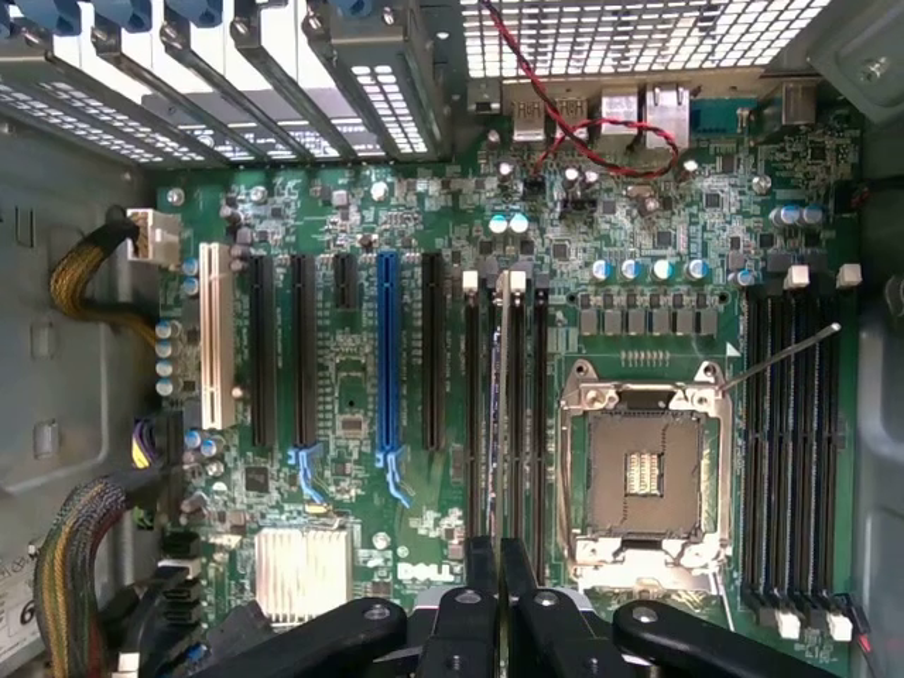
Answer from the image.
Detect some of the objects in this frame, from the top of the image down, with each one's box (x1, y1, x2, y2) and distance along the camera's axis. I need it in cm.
green motherboard: [158, 109, 860, 675], 26.1 cm
multicolored cable bundle: [49, 212, 155, 346], 20.2 cm
white PCI slot: [199, 243, 236, 429], 25.3 cm
blue expansion slot: [376, 251, 410, 507], 25.5 cm
black memory slot: [421, 253, 446, 451], 25.1 cm
black expansion slot: [333, 253, 359, 309], 25.4 cm
black memory slot: [291, 254, 318, 448], 25.9 cm
black memory slot: [249, 256, 275, 448], 25.6 cm
black memory slot: [742, 291, 768, 595], 24.2 cm
black memory slot: [465, 292, 483, 537], 25.8 cm
black memory slot: [788, 294, 819, 596], 24.1 cm
black memory slot: [509, 295, 527, 538], 25.5 cm
black memory slot: [764, 295, 792, 597], 24.2 cm
black memory slot: [814, 297, 840, 595], 24.0 cm
multicolored cable bundle: [131, 420, 155, 469], 23.7 cm
multicolored cable bundle: [34, 469, 160, 678], 19.4 cm
silver heatsink: [256, 528, 352, 626], 26.0 cm

